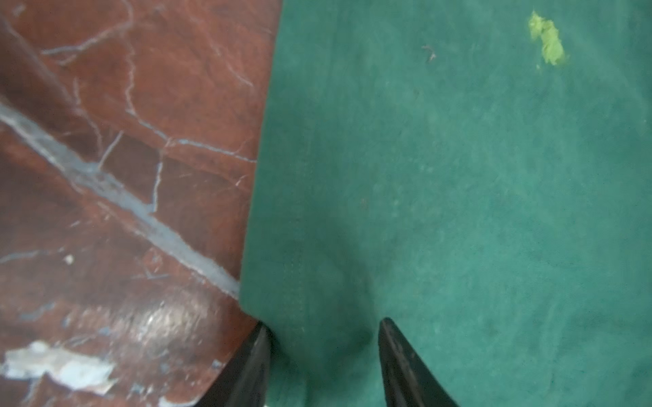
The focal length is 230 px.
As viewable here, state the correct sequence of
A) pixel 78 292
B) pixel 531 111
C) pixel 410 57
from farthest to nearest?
pixel 531 111 → pixel 410 57 → pixel 78 292

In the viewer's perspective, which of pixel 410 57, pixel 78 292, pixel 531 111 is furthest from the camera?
pixel 531 111

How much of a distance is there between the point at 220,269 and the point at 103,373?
0.052 metres

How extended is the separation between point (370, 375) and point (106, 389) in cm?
10.6

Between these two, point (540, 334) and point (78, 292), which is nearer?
point (78, 292)

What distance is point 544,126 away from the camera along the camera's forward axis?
0.429ft

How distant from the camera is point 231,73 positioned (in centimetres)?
8.9

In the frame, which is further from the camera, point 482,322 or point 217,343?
point 482,322

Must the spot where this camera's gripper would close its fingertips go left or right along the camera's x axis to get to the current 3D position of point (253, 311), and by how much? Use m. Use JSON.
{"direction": "left", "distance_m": 0.029}

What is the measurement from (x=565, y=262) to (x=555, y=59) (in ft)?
0.366

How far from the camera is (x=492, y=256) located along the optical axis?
12.2 centimetres

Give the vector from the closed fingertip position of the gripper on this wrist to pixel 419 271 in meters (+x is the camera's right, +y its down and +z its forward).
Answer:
(0.047, -0.019, 0.018)

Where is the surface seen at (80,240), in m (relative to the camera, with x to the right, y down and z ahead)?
(-0.085, 0.012, 0.079)

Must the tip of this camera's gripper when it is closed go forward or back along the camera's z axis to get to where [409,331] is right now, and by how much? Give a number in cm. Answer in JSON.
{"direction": "forward", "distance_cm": 1.9}

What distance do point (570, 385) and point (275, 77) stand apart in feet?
0.783

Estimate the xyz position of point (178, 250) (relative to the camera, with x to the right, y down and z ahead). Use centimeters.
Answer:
(-5.6, 1.7, 8.8)

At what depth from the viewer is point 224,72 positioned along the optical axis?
88 mm

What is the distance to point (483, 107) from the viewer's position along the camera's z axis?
0.386 feet

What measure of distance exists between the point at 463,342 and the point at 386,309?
0.157 feet

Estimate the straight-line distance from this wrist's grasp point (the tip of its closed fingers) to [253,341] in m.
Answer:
0.029

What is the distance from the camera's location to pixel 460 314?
0.118 metres

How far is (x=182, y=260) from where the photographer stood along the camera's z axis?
0.290 feet

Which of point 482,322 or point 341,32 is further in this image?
point 482,322

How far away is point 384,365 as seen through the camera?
8.4 centimetres

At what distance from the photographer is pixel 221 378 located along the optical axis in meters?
0.064

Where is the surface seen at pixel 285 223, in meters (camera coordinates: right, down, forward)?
(-0.017, 0.008, 0.097)

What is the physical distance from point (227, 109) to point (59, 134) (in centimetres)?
5.3
